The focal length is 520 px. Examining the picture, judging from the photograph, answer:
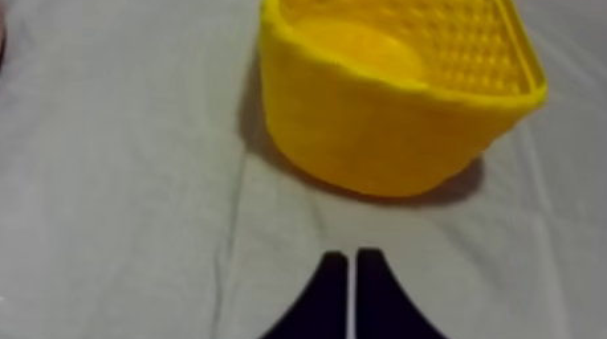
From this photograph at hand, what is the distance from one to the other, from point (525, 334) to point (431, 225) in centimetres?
9.3

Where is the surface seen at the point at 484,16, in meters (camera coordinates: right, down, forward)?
(0.137, -0.118, 0.367)

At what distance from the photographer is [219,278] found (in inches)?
10.52

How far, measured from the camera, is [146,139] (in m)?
0.314

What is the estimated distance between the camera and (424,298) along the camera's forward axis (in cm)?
28.6

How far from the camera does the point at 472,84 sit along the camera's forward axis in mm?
360

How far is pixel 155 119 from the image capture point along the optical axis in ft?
1.069

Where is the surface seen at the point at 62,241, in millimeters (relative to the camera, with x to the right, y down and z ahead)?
(-132, 40, 257)

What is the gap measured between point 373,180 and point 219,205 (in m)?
0.091

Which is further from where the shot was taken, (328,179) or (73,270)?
(328,179)

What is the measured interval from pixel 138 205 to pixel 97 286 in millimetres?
55

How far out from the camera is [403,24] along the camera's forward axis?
1.393 feet

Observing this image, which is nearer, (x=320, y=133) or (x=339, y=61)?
(x=339, y=61)

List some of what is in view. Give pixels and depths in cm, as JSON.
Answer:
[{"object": "basket", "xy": [383, 77], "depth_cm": 23.5}]

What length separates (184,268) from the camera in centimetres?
26.6

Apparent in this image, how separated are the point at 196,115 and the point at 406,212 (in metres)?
0.150

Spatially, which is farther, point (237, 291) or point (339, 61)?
point (237, 291)

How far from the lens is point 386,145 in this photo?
273mm
